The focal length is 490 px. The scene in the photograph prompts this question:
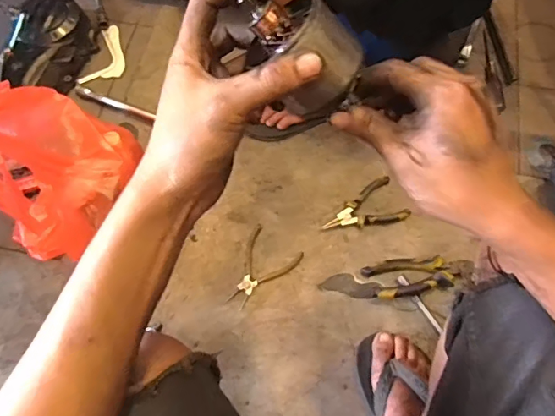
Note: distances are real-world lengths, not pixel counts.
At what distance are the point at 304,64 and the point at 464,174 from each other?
11.5 cm

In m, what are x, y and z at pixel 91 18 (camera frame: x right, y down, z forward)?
(-0.403, -0.411, 1.017)

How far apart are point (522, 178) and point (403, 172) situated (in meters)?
0.691

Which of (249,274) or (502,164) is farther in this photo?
(249,274)

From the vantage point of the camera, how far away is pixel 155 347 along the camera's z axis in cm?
38.0

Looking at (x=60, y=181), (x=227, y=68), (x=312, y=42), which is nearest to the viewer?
(x=312, y=42)

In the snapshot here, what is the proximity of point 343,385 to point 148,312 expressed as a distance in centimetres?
52.7

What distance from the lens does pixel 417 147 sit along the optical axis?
29.7 centimetres

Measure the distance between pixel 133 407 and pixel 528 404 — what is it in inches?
11.24

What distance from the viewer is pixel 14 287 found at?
0.840m

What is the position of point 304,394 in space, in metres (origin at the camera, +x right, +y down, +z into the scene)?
(0.040, 0.283, 0.765)

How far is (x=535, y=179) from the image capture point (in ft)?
2.881

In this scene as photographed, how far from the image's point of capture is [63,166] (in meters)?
0.763

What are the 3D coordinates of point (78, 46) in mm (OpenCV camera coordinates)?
(-409, -330, 967)

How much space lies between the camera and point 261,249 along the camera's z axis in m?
0.841

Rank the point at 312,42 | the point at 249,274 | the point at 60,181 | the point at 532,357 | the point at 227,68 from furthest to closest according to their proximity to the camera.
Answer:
the point at 249,274
the point at 60,181
the point at 532,357
the point at 227,68
the point at 312,42

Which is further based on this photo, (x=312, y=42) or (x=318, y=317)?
(x=318, y=317)

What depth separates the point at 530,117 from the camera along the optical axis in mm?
940

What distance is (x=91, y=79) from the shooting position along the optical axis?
0.960 metres

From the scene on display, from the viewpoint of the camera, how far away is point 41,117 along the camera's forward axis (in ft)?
2.455

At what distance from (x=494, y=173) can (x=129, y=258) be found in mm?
225
